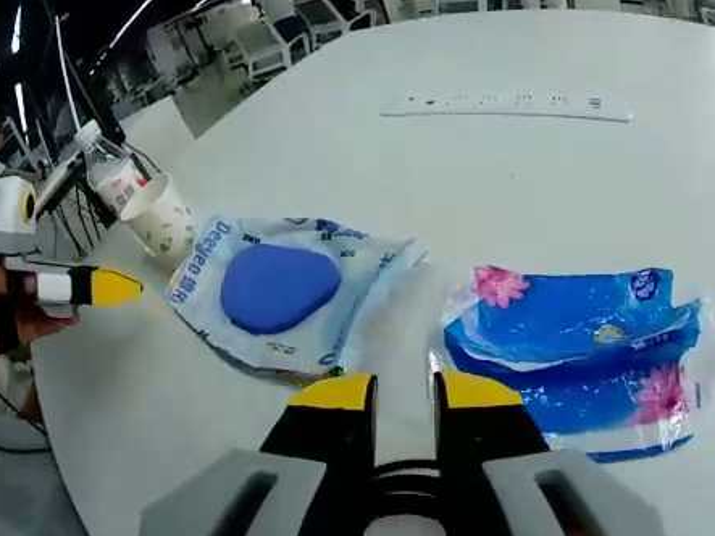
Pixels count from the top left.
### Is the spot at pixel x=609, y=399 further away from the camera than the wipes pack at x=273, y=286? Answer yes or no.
no

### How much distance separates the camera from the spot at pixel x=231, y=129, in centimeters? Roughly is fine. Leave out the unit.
57

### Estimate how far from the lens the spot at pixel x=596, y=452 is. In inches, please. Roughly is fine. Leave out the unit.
4

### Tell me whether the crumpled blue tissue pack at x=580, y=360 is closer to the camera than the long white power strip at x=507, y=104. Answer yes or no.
yes

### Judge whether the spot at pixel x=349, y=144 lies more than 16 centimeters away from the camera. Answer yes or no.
yes

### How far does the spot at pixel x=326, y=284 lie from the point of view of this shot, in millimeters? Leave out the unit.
224

